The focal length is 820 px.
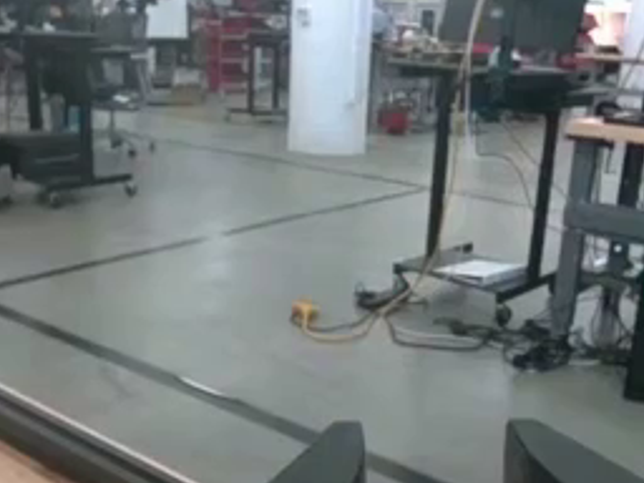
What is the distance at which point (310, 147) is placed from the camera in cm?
578.7

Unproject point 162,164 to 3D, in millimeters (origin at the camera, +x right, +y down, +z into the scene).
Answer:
(-1061, -499, 5546)

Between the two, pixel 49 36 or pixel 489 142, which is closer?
pixel 49 36

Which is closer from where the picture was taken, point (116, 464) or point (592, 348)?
point (116, 464)

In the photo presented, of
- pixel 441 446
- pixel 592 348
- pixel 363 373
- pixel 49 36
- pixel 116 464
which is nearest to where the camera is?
pixel 116 464

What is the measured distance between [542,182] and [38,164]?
8.529ft

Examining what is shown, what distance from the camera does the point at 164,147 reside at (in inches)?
228.74

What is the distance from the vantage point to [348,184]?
211.83 inches

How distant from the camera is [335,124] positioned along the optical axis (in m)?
5.69

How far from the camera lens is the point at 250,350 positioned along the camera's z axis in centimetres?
277.9

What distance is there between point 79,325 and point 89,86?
2.00 m

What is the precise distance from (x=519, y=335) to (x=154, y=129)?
363.6 centimetres

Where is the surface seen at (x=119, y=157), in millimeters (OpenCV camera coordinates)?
(-1251, -511, 5164)

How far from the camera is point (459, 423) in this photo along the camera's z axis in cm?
233.6

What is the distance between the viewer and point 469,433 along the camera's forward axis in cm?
226.9

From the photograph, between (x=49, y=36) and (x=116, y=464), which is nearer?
(x=116, y=464)

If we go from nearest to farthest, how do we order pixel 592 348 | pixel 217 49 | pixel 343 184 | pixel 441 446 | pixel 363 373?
1. pixel 441 446
2. pixel 363 373
3. pixel 592 348
4. pixel 343 184
5. pixel 217 49

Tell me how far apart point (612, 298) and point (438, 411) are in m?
0.93

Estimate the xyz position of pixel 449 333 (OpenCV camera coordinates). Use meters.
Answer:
(0.480, 0.350, 3.049)

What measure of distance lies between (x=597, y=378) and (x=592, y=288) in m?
0.44

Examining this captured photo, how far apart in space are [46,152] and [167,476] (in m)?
4.22

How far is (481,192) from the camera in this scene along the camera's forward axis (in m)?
4.95

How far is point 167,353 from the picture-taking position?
271.5 cm
